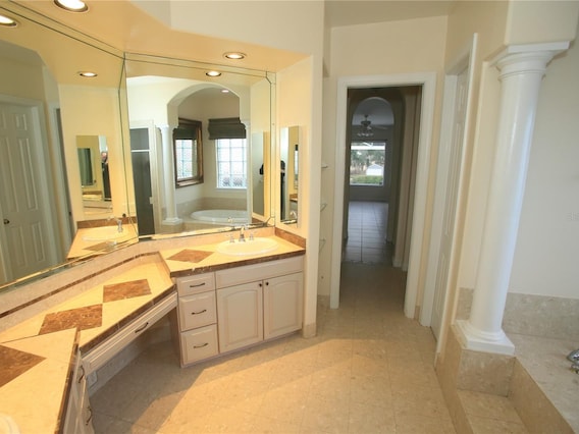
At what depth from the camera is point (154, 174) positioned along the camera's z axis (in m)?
2.46

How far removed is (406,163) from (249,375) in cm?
332

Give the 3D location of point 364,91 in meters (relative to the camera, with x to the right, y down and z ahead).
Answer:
(1.02, -1.73, 4.39)

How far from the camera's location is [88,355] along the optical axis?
4.67ft

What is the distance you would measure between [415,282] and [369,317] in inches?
21.8

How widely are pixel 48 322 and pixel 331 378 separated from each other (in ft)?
5.92

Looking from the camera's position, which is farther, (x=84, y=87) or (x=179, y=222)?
(x=179, y=222)

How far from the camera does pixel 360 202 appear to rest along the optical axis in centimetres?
1167

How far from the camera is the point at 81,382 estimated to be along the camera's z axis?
4.41 feet

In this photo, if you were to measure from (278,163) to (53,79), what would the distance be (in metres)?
1.67

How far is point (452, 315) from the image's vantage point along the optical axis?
7.23ft

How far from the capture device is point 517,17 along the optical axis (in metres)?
1.56

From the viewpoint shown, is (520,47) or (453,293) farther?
(453,293)

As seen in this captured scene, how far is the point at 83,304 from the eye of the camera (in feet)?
5.81

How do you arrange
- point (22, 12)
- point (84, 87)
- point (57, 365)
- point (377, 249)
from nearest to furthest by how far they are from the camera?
point (57, 365), point (22, 12), point (84, 87), point (377, 249)

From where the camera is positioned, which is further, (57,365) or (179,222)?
(179,222)

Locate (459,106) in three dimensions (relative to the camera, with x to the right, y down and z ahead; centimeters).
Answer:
(132, -86, 251)

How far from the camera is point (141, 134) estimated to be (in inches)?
92.0

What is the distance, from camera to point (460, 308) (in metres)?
2.11

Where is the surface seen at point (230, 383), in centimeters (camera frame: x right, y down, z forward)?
(-41, 116, 219)

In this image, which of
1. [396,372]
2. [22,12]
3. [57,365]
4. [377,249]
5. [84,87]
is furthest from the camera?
[377,249]

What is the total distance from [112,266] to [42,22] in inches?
57.7

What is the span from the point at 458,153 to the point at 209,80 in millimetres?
2062
